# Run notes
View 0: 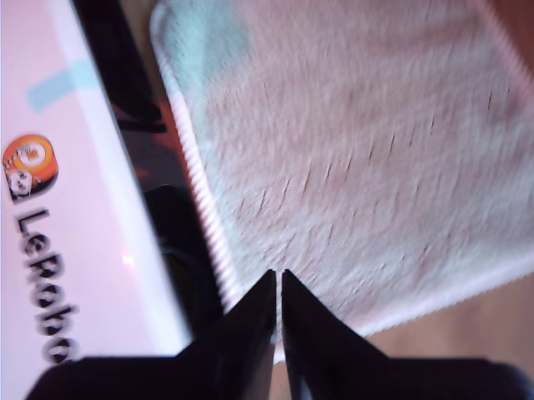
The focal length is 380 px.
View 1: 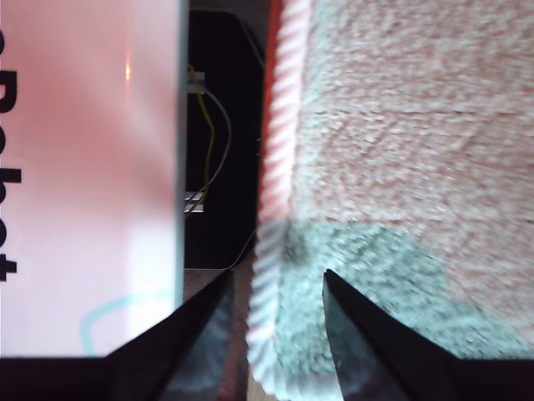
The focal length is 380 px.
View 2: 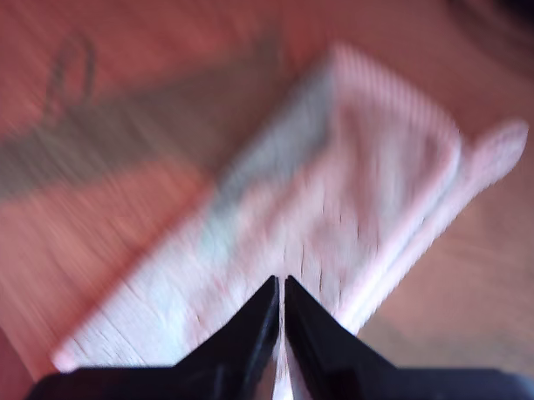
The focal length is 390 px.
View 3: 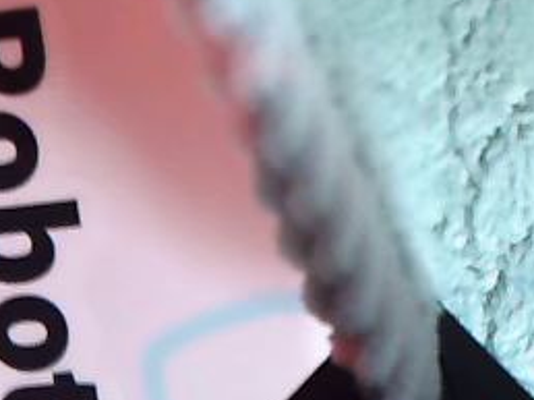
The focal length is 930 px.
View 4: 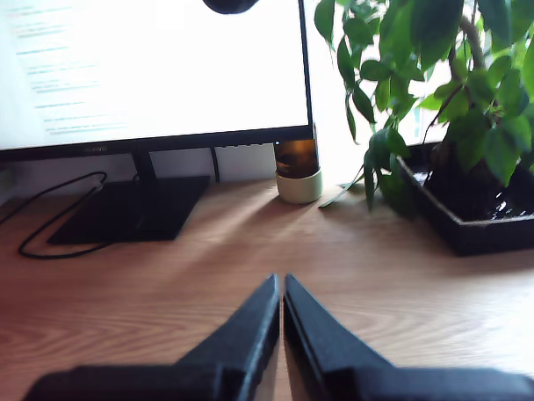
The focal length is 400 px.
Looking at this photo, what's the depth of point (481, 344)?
Roughly 297 mm from the viewpoint.

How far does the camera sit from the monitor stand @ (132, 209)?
It's roughly 557 mm from the lens.

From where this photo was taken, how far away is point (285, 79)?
428 mm.

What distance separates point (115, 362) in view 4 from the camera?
About 333 mm.

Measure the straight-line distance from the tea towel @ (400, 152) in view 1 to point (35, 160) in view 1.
That's roughly 135 mm.

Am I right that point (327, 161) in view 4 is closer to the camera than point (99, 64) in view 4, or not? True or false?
False.

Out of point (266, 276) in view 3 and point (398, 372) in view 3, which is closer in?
Point (398, 372) in view 3, by the look of it.

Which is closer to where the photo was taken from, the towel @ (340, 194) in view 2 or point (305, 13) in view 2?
Closer: the towel @ (340, 194) in view 2

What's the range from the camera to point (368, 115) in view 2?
292 mm.

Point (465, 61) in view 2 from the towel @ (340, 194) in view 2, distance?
Roughly 143 mm in a straight line.

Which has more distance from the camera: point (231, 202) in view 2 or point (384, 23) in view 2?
point (384, 23) in view 2

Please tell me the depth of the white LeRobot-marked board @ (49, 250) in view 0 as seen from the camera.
Roughly 242 mm from the viewpoint.

